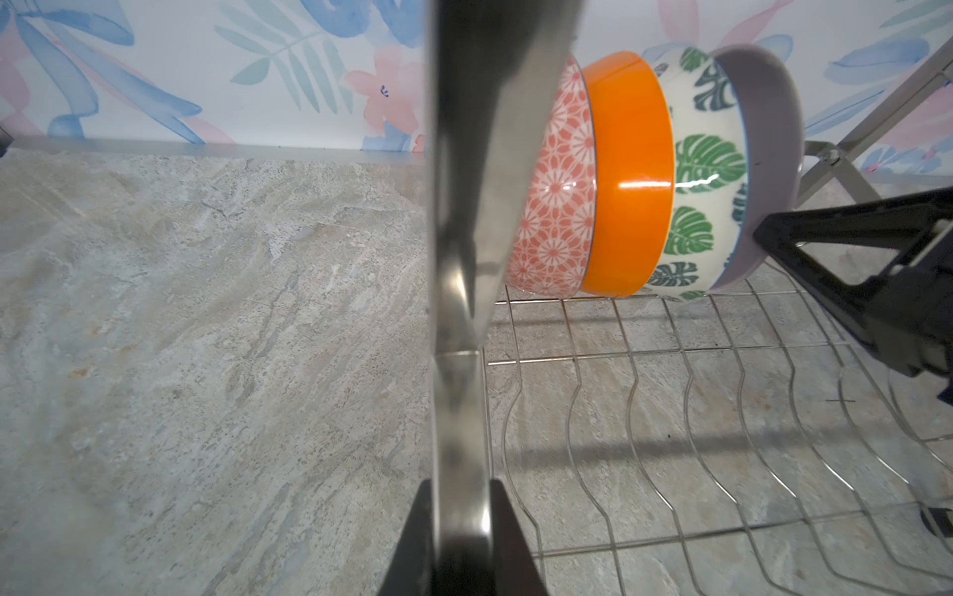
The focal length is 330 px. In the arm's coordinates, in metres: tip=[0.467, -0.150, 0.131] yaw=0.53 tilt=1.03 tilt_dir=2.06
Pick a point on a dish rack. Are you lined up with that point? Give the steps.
Dish rack: pixel (570, 356)
Spot straight below the gripper: (466, 499)
Offset right in the picture ≈ 0.085 m
Offset up in the picture ≈ 0.094 m
Picture right, in the arm's axes = (cos(yaw), sin(yaw)) = (cos(0.53), sin(0.53)) = (0.863, 0.506)
Picture up, in the arm's axes = (-sin(yaw), cos(yaw)) = (-0.506, 0.863)
Move = offset right × picture right + offset up × picture up = 0.085 × (0.863, 0.506) + 0.094 × (-0.506, 0.863) = (0.026, 0.124) m
New position = tip + move = (0.467, -0.150) + (0.026, 0.124) = (0.493, -0.026) m
Distance to move = √(0.026² + 0.124²) = 0.127 m
Lined up (within 0.02 m)? 0.127 ≥ 0.02, so no
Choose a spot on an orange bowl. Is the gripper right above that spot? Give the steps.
Orange bowl: pixel (632, 175)
Spot straight below the gripper: (466, 499)
Offset right in the picture ≈ 0.067 m
Offset up in the picture ≈ 0.106 m
Picture right, in the arm's axes = (cos(yaw), sin(yaw)) = (cos(0.53), sin(0.53)) = (0.863, 0.506)
Picture up, in the arm's axes = (-sin(yaw), cos(yaw)) = (-0.506, 0.863)
Move = offset right × picture right + offset up × picture up = 0.067 × (0.863, 0.506) + 0.106 × (-0.506, 0.863) = (0.004, 0.125) m
New position = tip + move = (0.467, -0.150) + (0.004, 0.125) = (0.471, -0.025) m
Distance to move = √(0.004² + 0.125²) = 0.125 m
Lined up (within 0.02 m)? 0.125 ≥ 0.02, so no
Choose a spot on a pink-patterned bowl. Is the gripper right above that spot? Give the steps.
Pink-patterned bowl: pixel (554, 206)
Spot straight below the gripper: (466, 499)
Offset right in the picture ≈ 0.037 m
Offset up in the picture ≈ 0.099 m
Picture right, in the arm's axes = (cos(yaw), sin(yaw)) = (cos(0.53), sin(0.53)) = (0.863, 0.506)
Picture up, in the arm's axes = (-sin(yaw), cos(yaw)) = (-0.506, 0.863)
Move = offset right × picture right + offset up × picture up = 0.037 × (0.863, 0.506) + 0.099 × (-0.506, 0.863) = (-0.018, 0.104) m
New position = tip + move = (0.467, -0.150) + (-0.018, 0.104) = (0.449, -0.046) m
Distance to move = √((-0.018)² + 0.104²) = 0.106 m
Lined up (within 0.02 m)? 0.106 ≥ 0.02, so no
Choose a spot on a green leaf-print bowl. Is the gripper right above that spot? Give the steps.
Green leaf-print bowl: pixel (706, 165)
Spot straight below the gripper: (466, 499)
Offset right in the picture ≈ 0.095 m
Offset up in the picture ≈ 0.108 m
Picture right, in the arm's axes = (cos(yaw), sin(yaw)) = (cos(0.53), sin(0.53)) = (0.863, 0.506)
Picture up, in the arm's axes = (-sin(yaw), cos(yaw)) = (-0.506, 0.863)
Move = offset right × picture right + offset up × picture up = 0.095 × (0.863, 0.506) + 0.108 × (-0.506, 0.863) = (0.027, 0.141) m
New position = tip + move = (0.467, -0.150) + (0.027, 0.141) = (0.494, -0.009) m
Distance to move = √(0.027² + 0.141²) = 0.144 m
Lined up (within 0.02 m)? 0.144 ≥ 0.02, so no
